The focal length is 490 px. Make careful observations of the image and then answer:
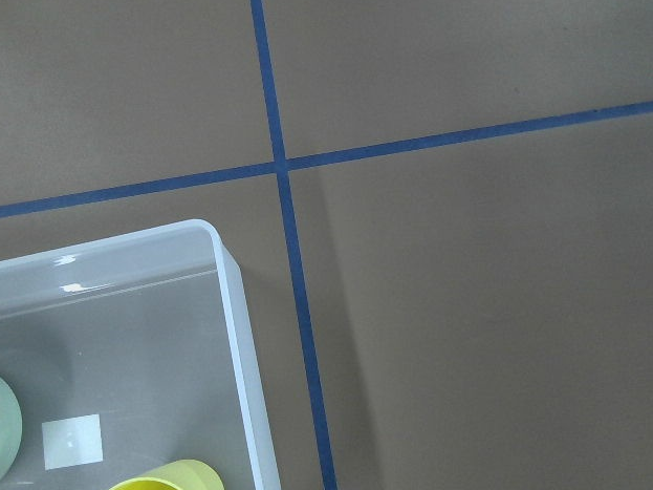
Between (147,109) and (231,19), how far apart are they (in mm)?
106

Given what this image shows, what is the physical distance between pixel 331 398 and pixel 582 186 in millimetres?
259

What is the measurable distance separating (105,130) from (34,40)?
108 mm

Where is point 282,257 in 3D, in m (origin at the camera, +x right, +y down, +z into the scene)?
(-0.035, 0.010, 0.387)

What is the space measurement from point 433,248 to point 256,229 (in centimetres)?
14.2

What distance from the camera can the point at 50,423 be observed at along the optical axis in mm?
369

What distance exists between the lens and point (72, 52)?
0.419 meters

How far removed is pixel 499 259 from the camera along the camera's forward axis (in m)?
0.381

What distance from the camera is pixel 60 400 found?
1.221ft

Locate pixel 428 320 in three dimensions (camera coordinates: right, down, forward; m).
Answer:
(0.078, 0.058, 0.375)

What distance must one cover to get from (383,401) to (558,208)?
0.671 ft

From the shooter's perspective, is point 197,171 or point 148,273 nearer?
point 148,273

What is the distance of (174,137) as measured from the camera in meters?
0.405

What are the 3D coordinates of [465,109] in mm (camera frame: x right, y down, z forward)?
(115, -111, 402)

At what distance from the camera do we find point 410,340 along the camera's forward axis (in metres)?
0.373

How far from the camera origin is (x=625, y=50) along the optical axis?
407 mm

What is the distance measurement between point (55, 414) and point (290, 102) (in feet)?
1.009

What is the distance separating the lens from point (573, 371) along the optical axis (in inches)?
14.40

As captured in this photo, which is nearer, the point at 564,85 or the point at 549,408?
the point at 549,408

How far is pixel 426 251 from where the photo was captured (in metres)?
0.384
